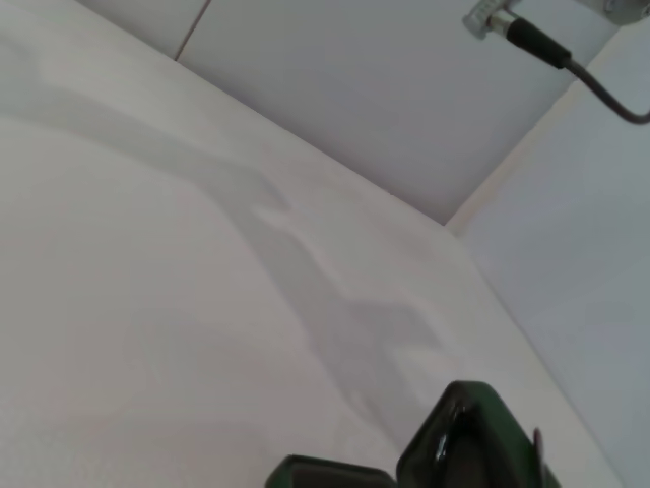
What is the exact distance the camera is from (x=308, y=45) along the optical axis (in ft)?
1.93

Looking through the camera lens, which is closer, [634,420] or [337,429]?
[337,429]

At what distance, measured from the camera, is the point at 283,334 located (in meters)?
0.33

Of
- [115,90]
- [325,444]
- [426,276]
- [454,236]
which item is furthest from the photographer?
[454,236]

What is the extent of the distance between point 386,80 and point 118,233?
0.39 m

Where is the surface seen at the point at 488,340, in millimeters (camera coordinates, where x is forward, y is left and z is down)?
(542, -137, 83)

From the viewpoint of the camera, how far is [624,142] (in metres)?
0.59

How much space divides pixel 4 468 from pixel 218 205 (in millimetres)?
245

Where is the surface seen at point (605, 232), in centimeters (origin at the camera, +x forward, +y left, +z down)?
(56.6, -25.0, -1.2)

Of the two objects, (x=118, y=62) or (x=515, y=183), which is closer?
(x=118, y=62)

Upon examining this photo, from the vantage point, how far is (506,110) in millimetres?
673

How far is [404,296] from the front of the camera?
1.633 ft

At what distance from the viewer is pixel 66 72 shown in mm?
407

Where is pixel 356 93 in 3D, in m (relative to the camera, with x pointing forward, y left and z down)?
(0.625, -0.025, -0.155)

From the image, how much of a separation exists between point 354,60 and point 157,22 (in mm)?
186

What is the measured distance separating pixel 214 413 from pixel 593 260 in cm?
42.6

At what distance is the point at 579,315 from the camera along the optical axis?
55.4 centimetres

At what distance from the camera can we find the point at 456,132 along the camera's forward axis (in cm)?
67.6

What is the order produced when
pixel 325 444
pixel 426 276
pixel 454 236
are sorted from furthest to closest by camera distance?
pixel 454 236, pixel 426 276, pixel 325 444

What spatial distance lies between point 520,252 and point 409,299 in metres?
0.19

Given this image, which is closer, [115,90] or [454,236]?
[115,90]

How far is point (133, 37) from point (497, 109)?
37.6 cm

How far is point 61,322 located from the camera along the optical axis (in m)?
0.24
